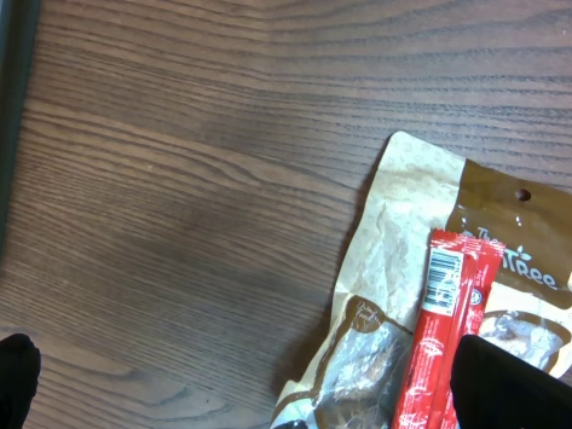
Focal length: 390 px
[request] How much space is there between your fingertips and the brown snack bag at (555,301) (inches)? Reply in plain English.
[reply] Estimated at 7.9in.
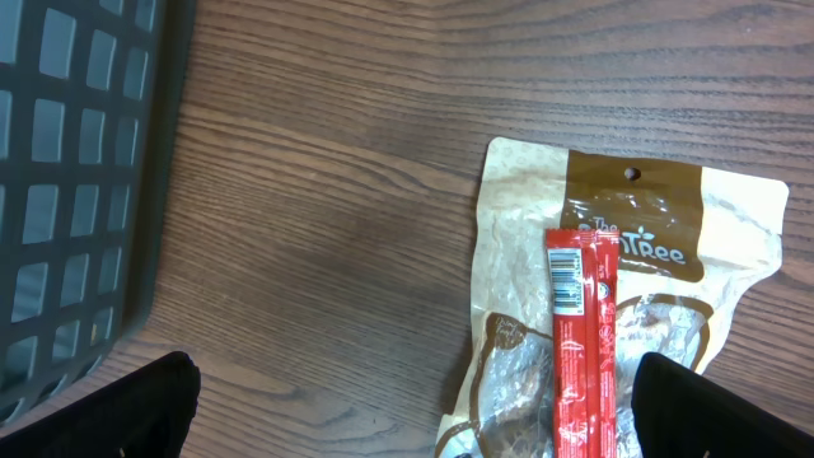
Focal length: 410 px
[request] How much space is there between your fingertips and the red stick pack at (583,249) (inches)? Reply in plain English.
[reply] Estimated at 5.5in.
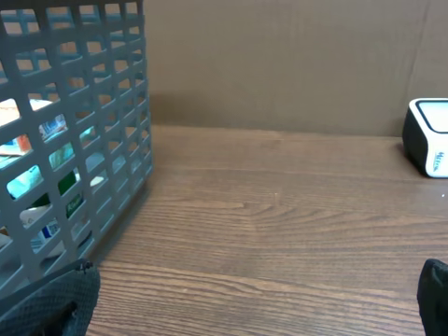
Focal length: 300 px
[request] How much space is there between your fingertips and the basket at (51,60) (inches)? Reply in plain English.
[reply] Estimated at 8.3in.
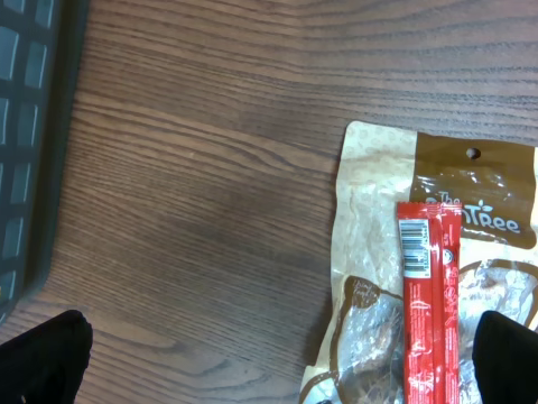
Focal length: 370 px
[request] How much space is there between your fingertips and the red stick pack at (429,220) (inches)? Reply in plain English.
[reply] Estimated at 5.5in.
